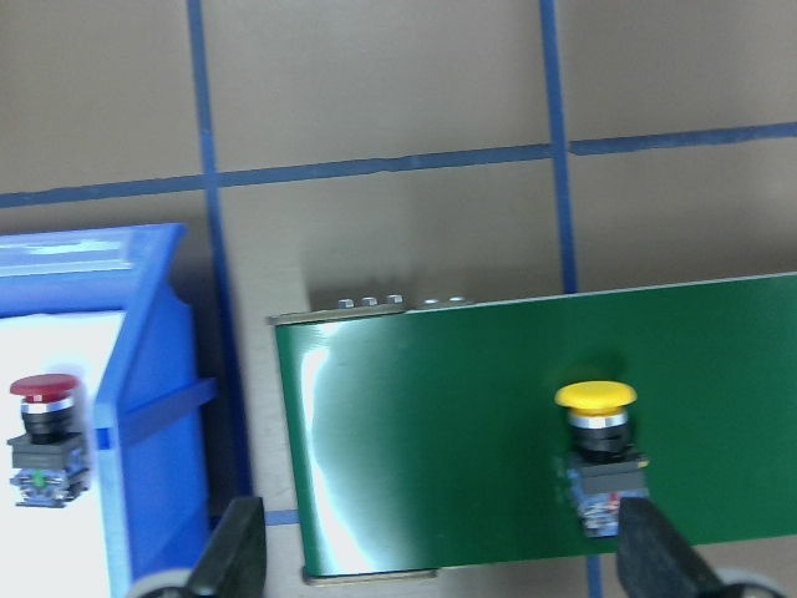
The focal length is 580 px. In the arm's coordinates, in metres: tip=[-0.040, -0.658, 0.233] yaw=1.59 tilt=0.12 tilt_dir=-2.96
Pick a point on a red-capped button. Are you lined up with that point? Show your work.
Red-capped button: at (45, 386)
Going straight down, the gripper lands at: (432, 403)
Offset right in the picture ≈ -0.231 m
Offset up in the picture ≈ 0.011 m
Picture right, in the arm's axes = (cos(yaw), sin(yaw)) = (cos(1.59), sin(1.59)) = (-0.019, 1.000)
Picture up, in the arm's axes = (-sin(yaw), cos(yaw)) = (-1.000, -0.019)
Move = offset right · picture right + offset up · picture up = -0.231 · (-0.019, 1.000) + 0.011 · (-1.000, -0.019) = (-0.007, -0.231) m
New position = tip + move = (-0.040, -0.658) + (-0.007, -0.231) = (-0.047, -0.889) m
Length of the move = √((-0.007)² + (-0.231)²) = 0.231 m
Lined up (within 0.02 m)? 0.231 ≥ 0.02, so no
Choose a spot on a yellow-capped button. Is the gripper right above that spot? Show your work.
Yellow-capped button: at (595, 398)
Going straight down, the gripper lands at: (432, 403)
Offset right in the picture ≈ 0.090 m
Offset up in the picture ≈ 0.003 m
Picture right, in the arm's axes = (cos(yaw), sin(yaw)) = (cos(1.59), sin(1.59)) = (-0.019, 1.000)
Picture up, in the arm's axes = (-sin(yaw), cos(yaw)) = (-1.000, -0.019)
Move = offset right · picture right + offset up · picture up = 0.090 · (-0.019, 1.000) + 0.003 · (-1.000, -0.019) = (-0.005, 0.090) m
New position = tip + move = (-0.040, -0.658) + (-0.005, 0.090) = (-0.045, -0.568) m
Length of the move = √((-0.005)² + 0.090²) = 0.090 m
Lined up (within 0.02 m)? 0.090 ≥ 0.02, so no
